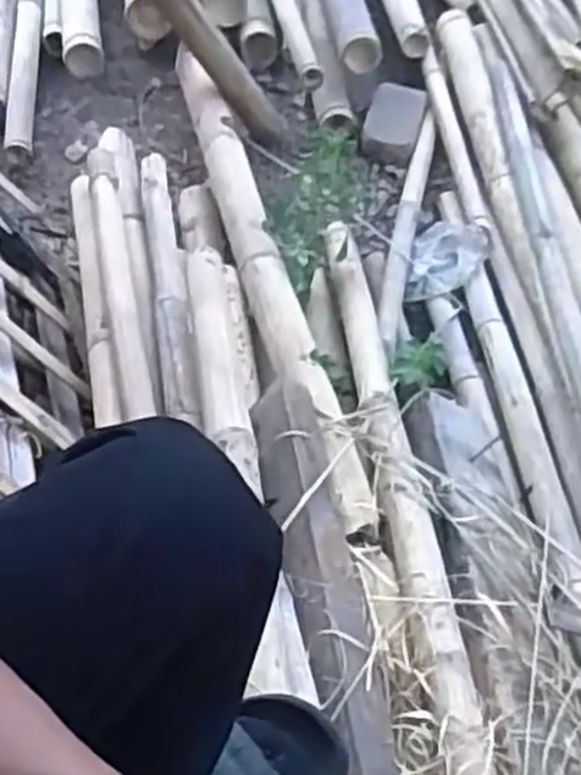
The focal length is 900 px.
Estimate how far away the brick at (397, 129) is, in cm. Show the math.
Endpoints: (406, 85), (378, 162)
Physical size ≈ 15.9 cm
Size in the image = √((406 − 378)² + (162 − 85)²) = 82 px
Depth = focal length × physical size / size in the image = 900 × 15.9 / 82 = 174.5 cm
